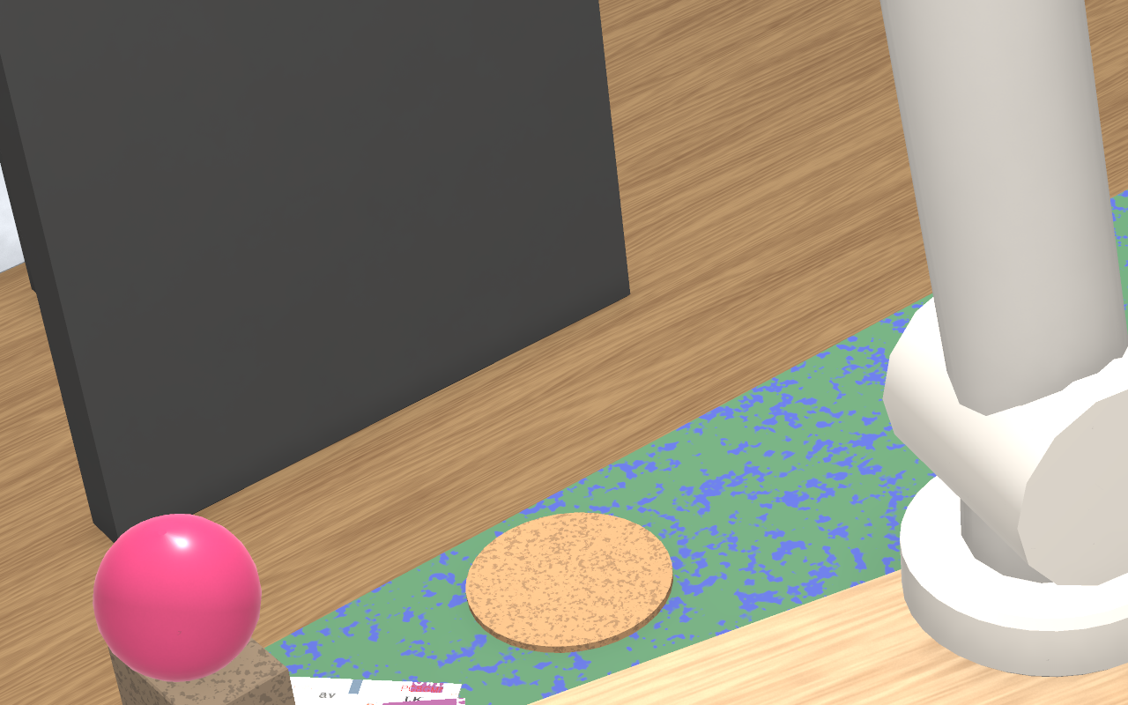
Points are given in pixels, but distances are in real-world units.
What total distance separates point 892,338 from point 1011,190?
1.198 ft

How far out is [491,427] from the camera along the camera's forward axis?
118.06 inches

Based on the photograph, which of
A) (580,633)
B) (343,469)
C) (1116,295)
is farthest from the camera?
(343,469)

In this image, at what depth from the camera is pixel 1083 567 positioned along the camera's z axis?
1.311 metres

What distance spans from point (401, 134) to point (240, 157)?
0.182 m

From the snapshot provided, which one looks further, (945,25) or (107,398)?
(107,398)

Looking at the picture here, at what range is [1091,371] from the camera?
1.276 m

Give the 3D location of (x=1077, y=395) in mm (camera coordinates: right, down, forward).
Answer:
(221, 18, 1270)

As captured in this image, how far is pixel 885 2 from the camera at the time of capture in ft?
3.899

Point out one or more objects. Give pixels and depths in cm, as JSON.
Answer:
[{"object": "ball", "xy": [177, 597], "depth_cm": 114.1}]

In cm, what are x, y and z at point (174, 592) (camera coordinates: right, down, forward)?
(-15.1, 9.3, 114.1)

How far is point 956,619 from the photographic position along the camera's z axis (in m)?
1.342

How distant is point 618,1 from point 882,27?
0.346 m

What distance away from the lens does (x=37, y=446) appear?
10.017 ft

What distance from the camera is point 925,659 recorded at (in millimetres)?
1360

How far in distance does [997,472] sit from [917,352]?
8.0 cm

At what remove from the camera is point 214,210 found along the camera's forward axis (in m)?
2.781
